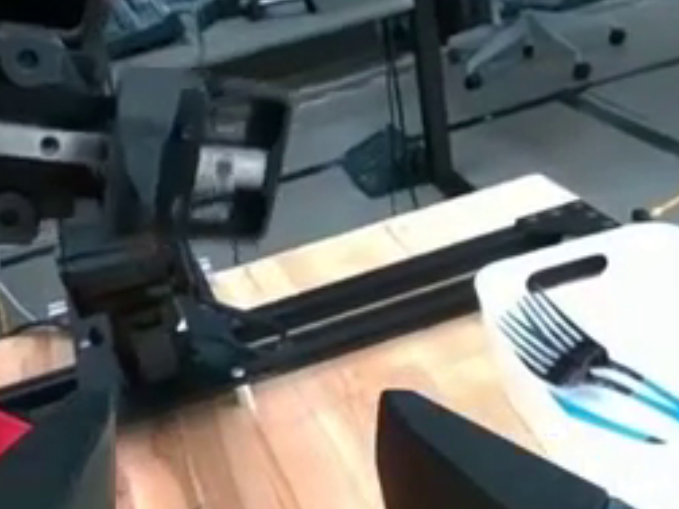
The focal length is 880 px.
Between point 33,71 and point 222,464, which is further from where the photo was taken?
point 222,464

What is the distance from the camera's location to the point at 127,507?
0.561 m

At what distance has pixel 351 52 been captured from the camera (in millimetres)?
1058

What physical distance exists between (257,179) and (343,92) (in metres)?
3.540

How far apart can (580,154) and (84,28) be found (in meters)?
2.846

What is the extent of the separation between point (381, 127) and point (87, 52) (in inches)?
122.31

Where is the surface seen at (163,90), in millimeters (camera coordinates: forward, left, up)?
(275, 57, 53)

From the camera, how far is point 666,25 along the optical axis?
392.7 centimetres

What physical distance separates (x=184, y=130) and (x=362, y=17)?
2.610 ft

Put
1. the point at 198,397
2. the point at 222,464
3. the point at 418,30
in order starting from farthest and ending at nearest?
the point at 418,30, the point at 198,397, the point at 222,464

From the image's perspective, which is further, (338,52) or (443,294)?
(338,52)

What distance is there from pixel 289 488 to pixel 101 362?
0.203 meters

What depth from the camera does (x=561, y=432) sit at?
1.687 ft

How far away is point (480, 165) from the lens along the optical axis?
3043 millimetres

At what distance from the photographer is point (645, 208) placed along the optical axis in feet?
8.552

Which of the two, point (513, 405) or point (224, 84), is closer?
point (224, 84)

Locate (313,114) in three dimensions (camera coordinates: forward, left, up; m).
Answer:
(3.687, 0.120, 0.584)

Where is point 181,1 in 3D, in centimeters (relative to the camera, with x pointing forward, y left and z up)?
(111.0, 20.4, 32.6)

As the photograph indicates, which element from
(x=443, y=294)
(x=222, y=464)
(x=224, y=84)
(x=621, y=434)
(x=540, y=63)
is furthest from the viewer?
(x=540, y=63)

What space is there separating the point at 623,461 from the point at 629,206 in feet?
7.513

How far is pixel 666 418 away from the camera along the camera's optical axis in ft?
1.769

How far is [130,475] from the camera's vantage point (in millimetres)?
588

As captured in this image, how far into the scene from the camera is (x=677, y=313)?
577 mm
